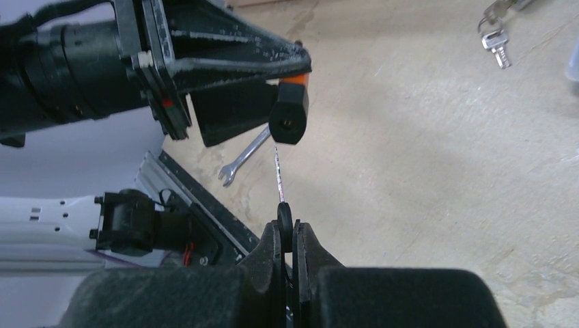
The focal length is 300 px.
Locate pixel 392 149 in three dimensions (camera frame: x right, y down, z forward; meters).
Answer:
(0.105, -0.019, 0.318)

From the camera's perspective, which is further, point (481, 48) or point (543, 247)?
point (481, 48)

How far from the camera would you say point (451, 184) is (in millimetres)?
273

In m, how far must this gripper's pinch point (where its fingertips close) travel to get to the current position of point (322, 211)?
0.21

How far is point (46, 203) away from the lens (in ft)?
1.21

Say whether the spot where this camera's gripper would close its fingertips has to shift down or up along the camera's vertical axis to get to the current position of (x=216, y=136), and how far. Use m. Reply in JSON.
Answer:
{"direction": "up", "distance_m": 0.050}

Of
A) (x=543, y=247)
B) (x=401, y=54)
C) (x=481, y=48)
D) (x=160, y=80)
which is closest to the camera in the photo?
(x=160, y=80)

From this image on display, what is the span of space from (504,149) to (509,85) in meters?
0.06

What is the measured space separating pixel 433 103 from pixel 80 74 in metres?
0.30

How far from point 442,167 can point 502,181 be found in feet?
0.17

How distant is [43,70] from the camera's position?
0.16m

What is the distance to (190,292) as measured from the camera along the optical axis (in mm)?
31

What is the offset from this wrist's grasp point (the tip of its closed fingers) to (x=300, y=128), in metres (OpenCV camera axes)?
(0.006, -0.051, 0.042)

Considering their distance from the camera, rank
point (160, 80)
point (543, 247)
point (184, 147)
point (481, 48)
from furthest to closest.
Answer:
point (184, 147) → point (481, 48) → point (543, 247) → point (160, 80)

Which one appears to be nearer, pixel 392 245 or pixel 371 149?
pixel 392 245

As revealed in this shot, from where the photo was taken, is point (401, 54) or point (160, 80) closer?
point (160, 80)

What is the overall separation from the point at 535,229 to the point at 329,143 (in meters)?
0.22

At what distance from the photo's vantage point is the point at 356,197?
0.33m

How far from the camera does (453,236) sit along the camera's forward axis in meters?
0.26

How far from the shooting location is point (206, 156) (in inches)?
21.77

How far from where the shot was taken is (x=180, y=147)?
62.7cm

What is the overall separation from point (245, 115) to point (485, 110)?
0.716ft

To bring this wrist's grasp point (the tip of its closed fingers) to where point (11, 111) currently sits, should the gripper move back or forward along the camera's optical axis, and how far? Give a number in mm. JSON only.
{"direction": "forward", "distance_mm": 19}

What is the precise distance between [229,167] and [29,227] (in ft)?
0.86

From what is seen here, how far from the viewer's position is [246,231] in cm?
43.4

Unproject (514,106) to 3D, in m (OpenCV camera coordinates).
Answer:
(0.192, -0.054, 0.256)

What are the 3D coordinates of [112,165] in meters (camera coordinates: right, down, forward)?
(-0.419, -0.005, 0.675)
